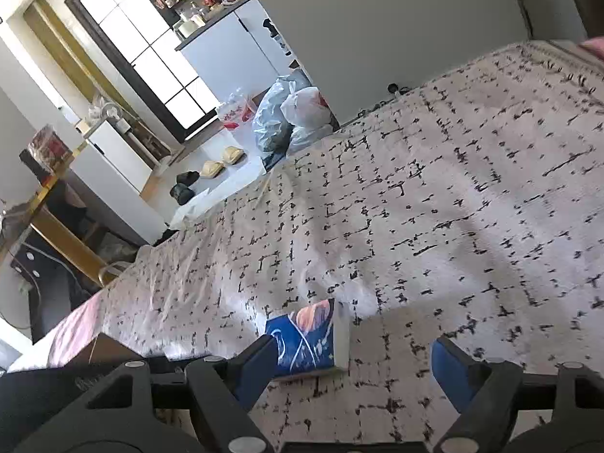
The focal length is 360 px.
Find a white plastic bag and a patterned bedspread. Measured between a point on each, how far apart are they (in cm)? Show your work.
White plastic bag: at (305, 109), depth ≈ 140.0 cm
Patterned bedspread: at (531, 210), depth ≈ 25.2 cm
Difference in the image plane ≈ 65.9 cm
Depth difference = 140.0 - 25.2 = 114.8 cm
Distance = √(difference in the image plane² + depth difference²) = √(65.9² + 114.8²) = 132.4 cm
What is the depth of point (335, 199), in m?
0.40
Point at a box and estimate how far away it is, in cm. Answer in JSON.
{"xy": [313, 337], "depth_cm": 25.0}
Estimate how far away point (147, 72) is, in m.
2.54
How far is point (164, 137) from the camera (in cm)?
292.4
